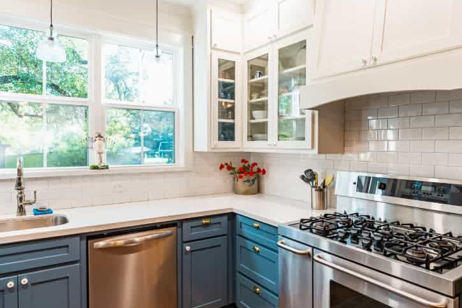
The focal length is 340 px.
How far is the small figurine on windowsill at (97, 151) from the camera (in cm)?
277.0
